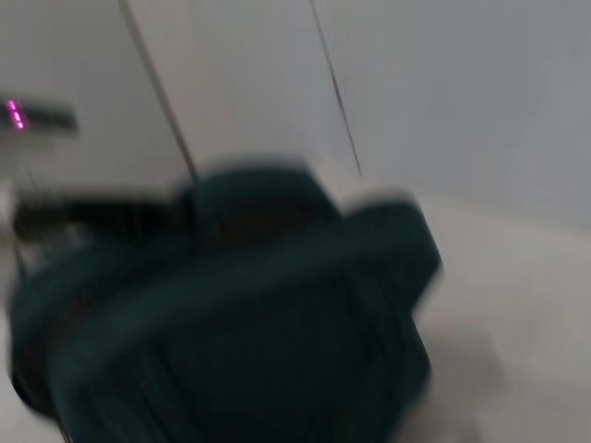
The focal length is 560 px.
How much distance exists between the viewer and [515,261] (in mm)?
561

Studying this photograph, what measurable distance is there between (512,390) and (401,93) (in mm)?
323

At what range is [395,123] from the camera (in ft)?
2.084

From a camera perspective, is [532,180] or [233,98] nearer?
[532,180]

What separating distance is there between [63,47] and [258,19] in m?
0.610

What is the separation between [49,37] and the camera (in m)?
1.158

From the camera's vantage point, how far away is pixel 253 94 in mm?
870

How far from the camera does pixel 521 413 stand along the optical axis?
1.346 ft

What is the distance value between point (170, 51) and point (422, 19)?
0.646m

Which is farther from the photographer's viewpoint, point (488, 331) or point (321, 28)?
point (321, 28)

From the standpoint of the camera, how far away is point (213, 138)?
1.091 metres

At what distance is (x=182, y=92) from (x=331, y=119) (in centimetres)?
46.7

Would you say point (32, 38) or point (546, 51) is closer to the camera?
point (546, 51)

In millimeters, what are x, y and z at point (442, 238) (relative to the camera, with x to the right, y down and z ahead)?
(161, 17, 639)

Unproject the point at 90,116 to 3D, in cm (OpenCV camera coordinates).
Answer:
(-45.9, -23.2, 122.4)

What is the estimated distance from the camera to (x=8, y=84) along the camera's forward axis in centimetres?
115.0

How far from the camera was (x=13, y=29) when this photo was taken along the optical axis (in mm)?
1130

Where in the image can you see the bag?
(241,315)
